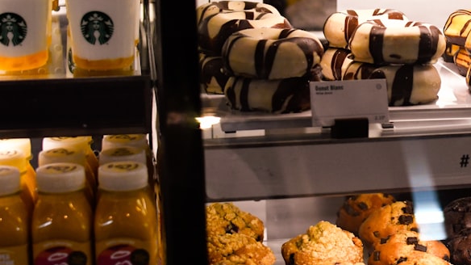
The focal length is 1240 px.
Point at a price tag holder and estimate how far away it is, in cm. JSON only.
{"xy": [348, 101], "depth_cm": 118.6}
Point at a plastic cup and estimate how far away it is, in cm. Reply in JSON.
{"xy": [102, 8], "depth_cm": 119.2}
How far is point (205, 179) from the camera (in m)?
1.144
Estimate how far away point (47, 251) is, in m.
1.193
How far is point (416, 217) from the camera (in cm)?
144.0
